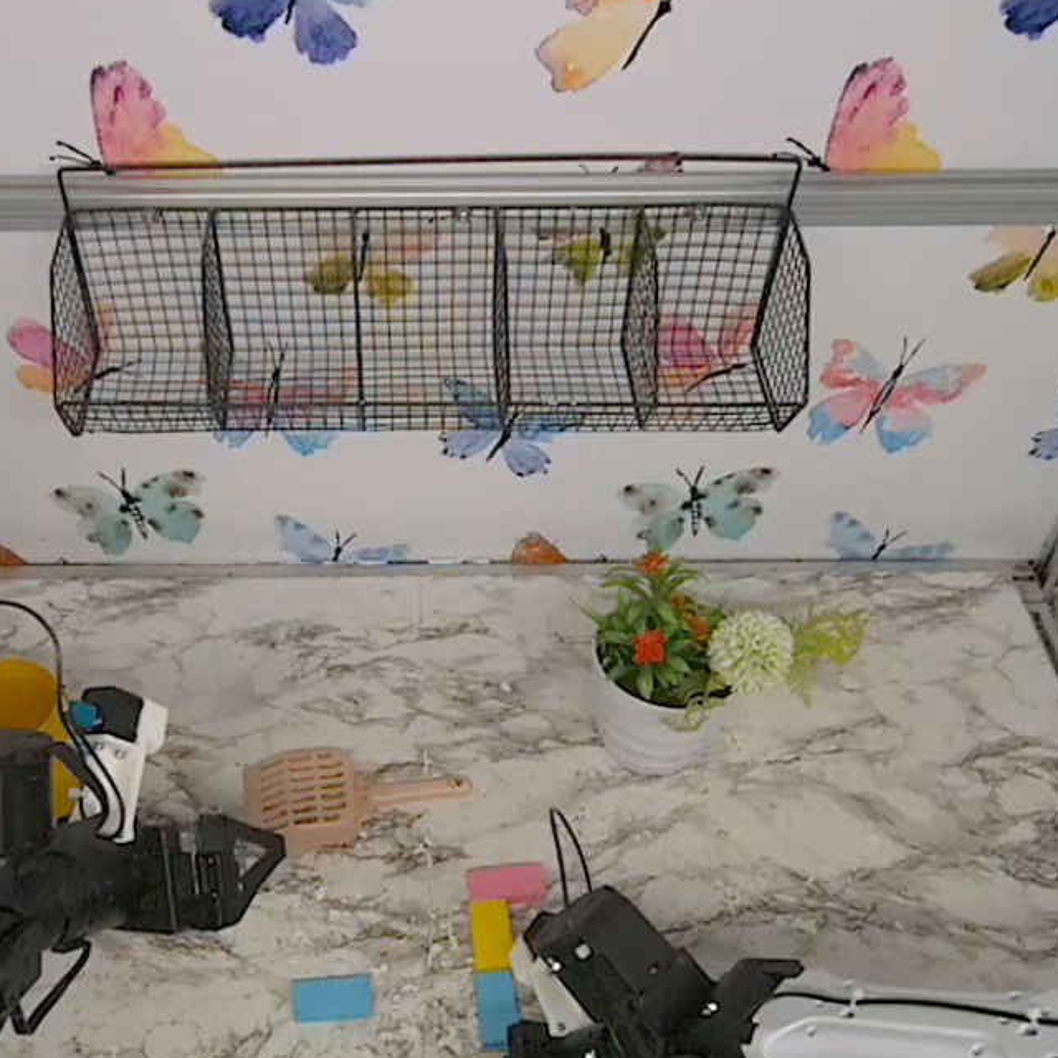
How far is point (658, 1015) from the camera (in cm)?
70.9
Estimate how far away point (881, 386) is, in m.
1.119
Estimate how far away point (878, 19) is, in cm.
87.4
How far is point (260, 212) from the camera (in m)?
0.945
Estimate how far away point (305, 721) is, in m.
1.122
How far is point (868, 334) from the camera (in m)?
1.084
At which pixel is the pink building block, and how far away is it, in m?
(488, 885), 1.023 m
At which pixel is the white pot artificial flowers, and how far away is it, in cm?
(668, 663), 97.0 cm
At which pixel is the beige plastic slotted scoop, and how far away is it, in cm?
(308, 797), 104.7 cm
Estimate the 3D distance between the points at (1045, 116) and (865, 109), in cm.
13.0
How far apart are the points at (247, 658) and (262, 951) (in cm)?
30.3
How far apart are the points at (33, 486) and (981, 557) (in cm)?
94.7
